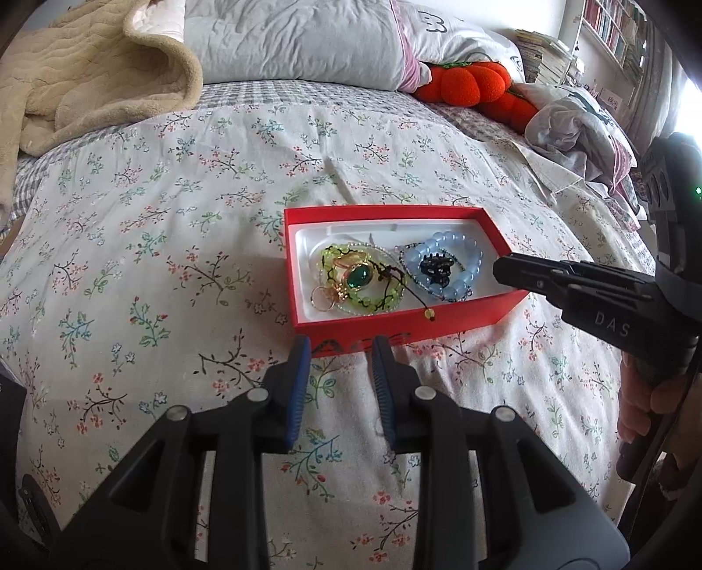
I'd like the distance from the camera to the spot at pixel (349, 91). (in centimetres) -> 53.9cm
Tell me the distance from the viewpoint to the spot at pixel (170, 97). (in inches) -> 11.9in
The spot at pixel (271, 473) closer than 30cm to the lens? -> yep
